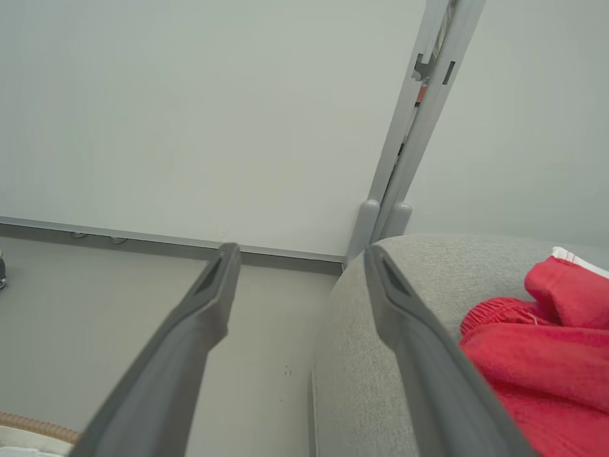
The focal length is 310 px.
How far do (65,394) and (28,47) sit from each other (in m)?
0.552

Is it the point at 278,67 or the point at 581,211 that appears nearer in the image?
the point at 278,67

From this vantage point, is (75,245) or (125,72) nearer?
(125,72)

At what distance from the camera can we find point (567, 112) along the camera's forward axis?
53.4 centimetres

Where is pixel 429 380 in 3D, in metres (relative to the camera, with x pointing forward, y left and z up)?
(0.065, -0.026, -0.031)

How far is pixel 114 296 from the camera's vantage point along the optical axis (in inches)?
24.36

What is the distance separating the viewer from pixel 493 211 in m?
0.657

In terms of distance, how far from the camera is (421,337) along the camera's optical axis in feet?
0.243

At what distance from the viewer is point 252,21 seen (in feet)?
1.478

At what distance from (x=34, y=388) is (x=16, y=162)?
41.9 centimetres

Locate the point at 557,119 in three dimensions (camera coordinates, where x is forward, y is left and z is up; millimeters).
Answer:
(542, -436, 188)

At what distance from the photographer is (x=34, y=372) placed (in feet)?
1.561

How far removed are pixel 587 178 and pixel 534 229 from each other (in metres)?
0.135

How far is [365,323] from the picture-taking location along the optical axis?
309 mm

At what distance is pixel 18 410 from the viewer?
16.88 inches

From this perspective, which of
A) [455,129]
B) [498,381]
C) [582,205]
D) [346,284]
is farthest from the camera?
[582,205]

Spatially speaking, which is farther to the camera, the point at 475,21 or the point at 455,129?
the point at 455,129

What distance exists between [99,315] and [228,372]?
280 mm

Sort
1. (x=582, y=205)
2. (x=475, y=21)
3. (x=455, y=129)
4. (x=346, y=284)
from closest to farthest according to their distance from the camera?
(x=346, y=284) → (x=475, y=21) → (x=455, y=129) → (x=582, y=205)

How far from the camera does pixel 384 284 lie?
90 mm

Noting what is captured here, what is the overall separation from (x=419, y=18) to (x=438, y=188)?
0.993 feet

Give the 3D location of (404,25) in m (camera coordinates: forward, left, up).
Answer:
(0.462, -0.148, 0.302)

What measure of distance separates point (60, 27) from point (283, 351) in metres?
0.651
